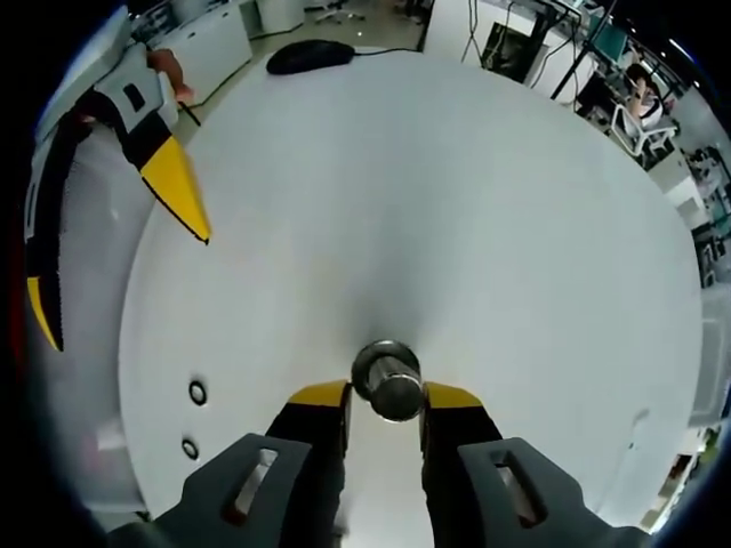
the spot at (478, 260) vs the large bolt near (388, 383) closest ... the large bolt near (388, 383)
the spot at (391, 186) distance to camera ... 6.3 inches
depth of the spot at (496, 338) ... 5.4 inches
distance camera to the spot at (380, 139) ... 6.8 inches
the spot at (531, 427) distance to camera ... 4.8 inches
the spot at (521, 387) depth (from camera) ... 5.1 inches
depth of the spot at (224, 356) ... 5.1 inches
